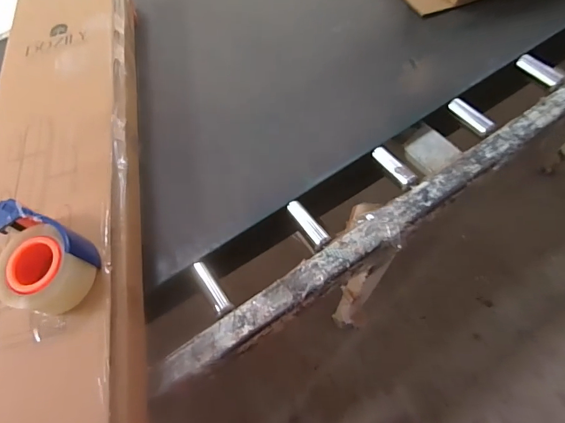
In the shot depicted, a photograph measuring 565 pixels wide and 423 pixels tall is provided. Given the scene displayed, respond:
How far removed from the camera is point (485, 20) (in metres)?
0.90

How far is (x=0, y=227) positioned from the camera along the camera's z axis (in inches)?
17.94

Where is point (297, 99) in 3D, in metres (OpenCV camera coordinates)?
(0.029, -0.232, 0.774)

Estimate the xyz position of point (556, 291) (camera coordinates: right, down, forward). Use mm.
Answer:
(1000, 297, 1460)

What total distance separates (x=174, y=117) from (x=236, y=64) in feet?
0.71

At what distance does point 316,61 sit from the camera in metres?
0.86

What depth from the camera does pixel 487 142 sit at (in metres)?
0.73

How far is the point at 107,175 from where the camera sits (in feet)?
1.88

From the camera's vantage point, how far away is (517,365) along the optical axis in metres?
1.36

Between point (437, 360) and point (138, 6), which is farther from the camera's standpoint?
point (437, 360)

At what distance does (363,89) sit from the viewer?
80.7 centimetres

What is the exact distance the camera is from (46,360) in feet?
1.51

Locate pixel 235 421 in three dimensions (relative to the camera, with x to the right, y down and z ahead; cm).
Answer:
(-15.9, 69.3, 122.3)

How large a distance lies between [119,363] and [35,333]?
12.4cm

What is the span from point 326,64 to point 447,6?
1.058ft

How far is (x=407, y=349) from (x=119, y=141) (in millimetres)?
1178

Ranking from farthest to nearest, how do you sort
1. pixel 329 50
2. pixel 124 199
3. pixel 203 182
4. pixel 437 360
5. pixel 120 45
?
pixel 437 360 → pixel 329 50 → pixel 120 45 → pixel 203 182 → pixel 124 199

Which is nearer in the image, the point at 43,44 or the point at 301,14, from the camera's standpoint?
the point at 43,44

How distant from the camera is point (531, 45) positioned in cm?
85.2

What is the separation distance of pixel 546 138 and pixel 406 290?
2.895 ft

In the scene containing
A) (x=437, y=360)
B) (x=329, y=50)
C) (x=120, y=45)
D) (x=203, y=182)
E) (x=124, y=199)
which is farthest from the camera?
(x=437, y=360)

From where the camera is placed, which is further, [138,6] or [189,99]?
[138,6]

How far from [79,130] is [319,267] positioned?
469mm
